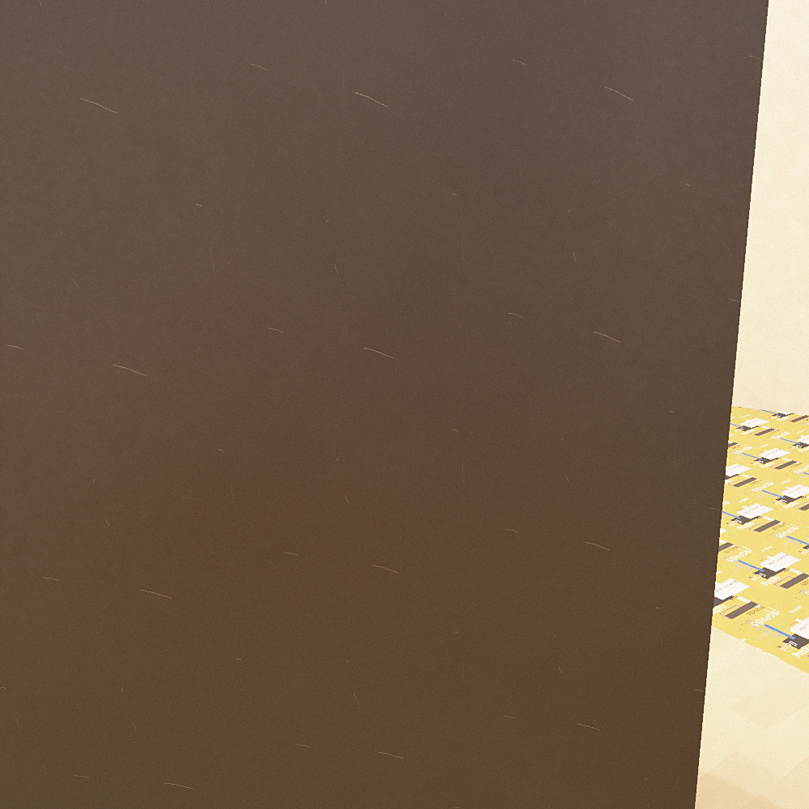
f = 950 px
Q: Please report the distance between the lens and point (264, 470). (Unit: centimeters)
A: 31.0 centimetres
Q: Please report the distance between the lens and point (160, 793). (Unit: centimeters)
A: 34.1 centimetres
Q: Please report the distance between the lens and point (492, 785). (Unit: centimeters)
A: 36.7 centimetres
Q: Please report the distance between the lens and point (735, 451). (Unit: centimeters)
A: 278.2 centimetres
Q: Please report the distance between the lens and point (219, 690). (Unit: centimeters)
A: 33.2 centimetres
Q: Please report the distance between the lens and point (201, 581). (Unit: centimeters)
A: 31.8 centimetres
